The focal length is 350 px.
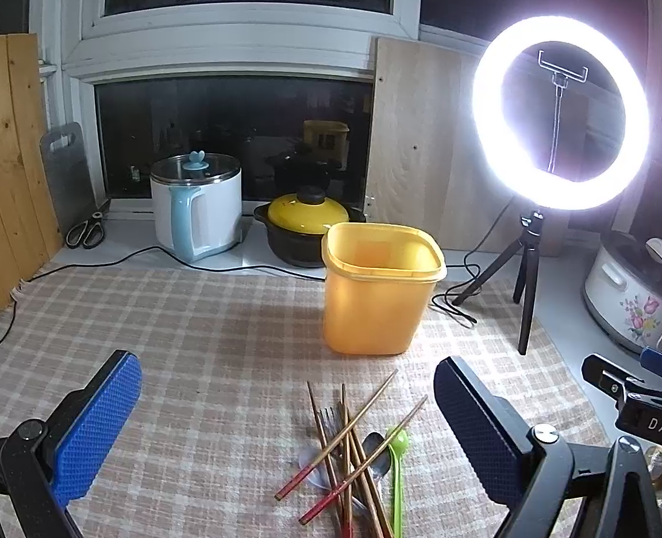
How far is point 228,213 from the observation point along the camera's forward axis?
59.1 centimetres

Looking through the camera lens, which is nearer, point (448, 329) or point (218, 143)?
point (448, 329)

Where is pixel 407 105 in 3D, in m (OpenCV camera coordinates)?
(0.149, -0.298, 0.595)

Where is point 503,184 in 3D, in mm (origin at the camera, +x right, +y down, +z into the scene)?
(374, -174, 679)

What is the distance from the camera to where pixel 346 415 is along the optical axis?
363 millimetres

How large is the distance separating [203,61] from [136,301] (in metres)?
0.445

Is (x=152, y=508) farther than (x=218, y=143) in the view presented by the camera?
No

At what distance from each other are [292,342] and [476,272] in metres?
0.408

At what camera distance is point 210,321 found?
0.466 meters

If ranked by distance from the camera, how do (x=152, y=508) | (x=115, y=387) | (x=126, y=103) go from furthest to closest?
(x=126, y=103) > (x=152, y=508) > (x=115, y=387)

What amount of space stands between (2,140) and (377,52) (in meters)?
0.665

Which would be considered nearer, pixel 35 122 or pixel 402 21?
pixel 35 122

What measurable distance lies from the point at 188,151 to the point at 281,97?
235 millimetres

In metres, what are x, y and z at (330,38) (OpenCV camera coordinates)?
(0.012, -0.415, 0.546)

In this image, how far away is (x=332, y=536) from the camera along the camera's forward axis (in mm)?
250

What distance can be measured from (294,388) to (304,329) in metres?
0.102

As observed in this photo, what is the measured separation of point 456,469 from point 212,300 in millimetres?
400

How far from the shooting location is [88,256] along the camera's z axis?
549 millimetres

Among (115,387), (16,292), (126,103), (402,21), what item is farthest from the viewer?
(126,103)

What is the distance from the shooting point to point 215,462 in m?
0.297

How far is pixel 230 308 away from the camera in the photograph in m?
0.494

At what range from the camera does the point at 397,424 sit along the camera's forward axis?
365 millimetres

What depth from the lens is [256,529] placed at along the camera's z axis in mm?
247
